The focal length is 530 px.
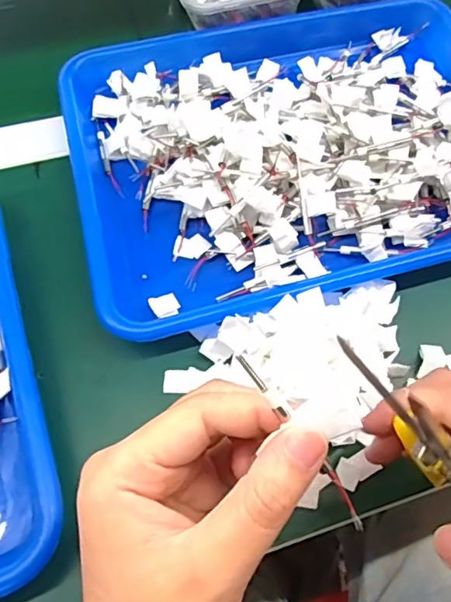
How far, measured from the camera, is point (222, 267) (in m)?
0.36

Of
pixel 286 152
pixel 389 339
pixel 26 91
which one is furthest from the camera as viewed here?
pixel 26 91

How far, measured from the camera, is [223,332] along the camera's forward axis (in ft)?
1.06

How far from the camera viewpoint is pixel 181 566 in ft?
0.57

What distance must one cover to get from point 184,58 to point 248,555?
39.5cm

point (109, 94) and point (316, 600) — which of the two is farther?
point (316, 600)

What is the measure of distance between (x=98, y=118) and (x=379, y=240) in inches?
9.09

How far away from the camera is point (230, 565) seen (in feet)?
0.55

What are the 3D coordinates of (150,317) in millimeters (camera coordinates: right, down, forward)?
(-47, 10, 343)

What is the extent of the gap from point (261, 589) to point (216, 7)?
0.51 metres

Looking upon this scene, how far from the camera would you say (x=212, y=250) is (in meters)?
0.36

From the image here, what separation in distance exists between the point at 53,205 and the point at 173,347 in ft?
0.47

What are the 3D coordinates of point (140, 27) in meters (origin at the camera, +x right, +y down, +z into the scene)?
(-0.083, -0.268, 0.511)

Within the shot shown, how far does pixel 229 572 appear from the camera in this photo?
16.8 cm

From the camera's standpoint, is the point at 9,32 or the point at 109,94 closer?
the point at 109,94

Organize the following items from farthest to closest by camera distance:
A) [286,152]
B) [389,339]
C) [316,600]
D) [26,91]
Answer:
[316,600] → [26,91] → [286,152] → [389,339]

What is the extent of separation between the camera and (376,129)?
1.200ft

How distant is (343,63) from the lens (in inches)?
16.95

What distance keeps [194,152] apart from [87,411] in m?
0.18

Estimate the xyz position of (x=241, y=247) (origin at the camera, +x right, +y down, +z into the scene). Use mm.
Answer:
(11, -36, 360)

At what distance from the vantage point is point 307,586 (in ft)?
2.08

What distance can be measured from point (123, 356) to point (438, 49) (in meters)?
0.37
